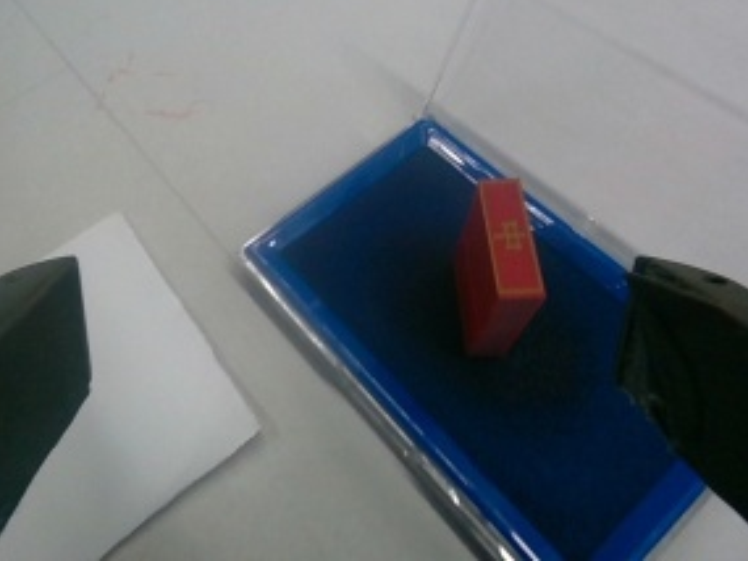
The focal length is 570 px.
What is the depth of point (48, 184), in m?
0.228
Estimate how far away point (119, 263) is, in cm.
20.6
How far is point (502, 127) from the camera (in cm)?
22.0
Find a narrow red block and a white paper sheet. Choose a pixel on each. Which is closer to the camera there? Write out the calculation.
Narrow red block: pixel (502, 292), depth ≈ 13.0 cm
White paper sheet: pixel (166, 420), depth ≈ 17.5 cm
Compare the depths: 13.0 < 17.5
Closer to the camera: narrow red block
